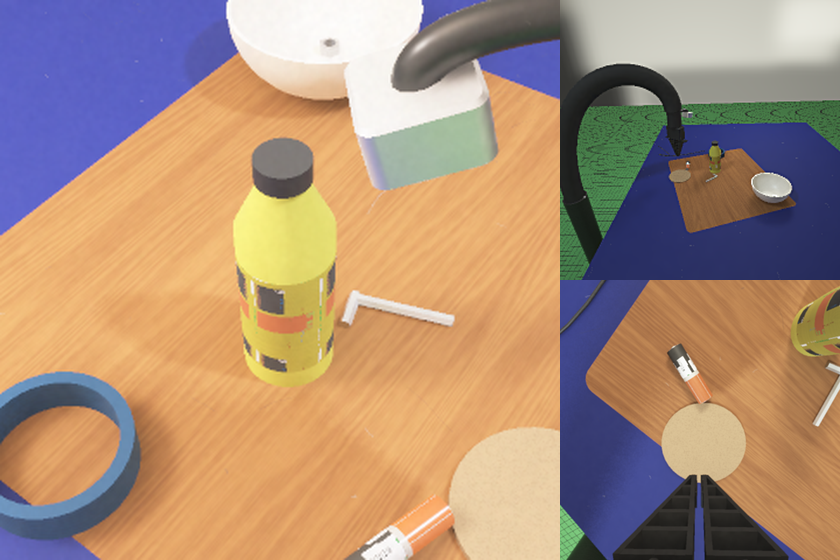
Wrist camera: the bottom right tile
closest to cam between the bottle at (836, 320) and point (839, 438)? the bottle at (836, 320)
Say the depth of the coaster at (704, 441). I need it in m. 0.273 m
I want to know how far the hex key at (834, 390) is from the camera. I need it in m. 0.259 m
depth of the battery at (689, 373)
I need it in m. 0.241 m
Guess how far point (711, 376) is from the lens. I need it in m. 0.260 m
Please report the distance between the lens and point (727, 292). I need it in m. 0.242 m
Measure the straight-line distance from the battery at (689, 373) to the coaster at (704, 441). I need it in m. 0.082 m
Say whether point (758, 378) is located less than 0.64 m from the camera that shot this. yes
